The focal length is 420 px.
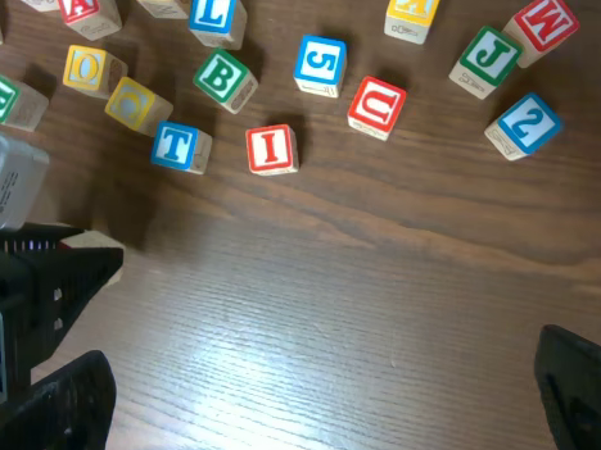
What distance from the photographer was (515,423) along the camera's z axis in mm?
291

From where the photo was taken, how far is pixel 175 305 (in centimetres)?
32.6

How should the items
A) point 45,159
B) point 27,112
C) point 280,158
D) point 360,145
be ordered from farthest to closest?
point 27,112
point 360,145
point 280,158
point 45,159

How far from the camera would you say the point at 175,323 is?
32.6 centimetres

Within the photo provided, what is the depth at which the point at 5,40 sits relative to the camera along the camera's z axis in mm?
342

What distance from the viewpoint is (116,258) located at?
0.279 metres

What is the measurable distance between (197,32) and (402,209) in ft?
0.627

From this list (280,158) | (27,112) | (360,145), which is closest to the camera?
(280,158)

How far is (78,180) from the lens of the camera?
13.21 inches

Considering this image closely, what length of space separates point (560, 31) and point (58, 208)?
383 millimetres

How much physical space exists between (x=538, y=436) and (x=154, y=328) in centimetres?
29.3

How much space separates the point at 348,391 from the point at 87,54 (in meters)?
0.309

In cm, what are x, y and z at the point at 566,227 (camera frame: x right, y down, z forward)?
(18.5, 0.2, 28.4)

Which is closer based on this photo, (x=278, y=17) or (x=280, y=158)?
(x=280, y=158)

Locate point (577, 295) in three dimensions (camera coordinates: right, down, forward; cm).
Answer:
(19.3, 4.9, 28.4)

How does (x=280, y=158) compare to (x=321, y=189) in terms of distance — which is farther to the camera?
(x=321, y=189)

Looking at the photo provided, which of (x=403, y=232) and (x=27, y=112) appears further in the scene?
(x=27, y=112)

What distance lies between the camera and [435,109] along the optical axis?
11.59 inches

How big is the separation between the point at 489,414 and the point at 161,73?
1.154ft

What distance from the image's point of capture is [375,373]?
30.4 centimetres

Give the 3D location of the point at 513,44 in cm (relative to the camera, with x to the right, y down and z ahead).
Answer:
(13.4, -11.4, 25.6)

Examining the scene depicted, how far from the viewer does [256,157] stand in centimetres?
28.3

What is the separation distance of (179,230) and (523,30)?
0.275 meters
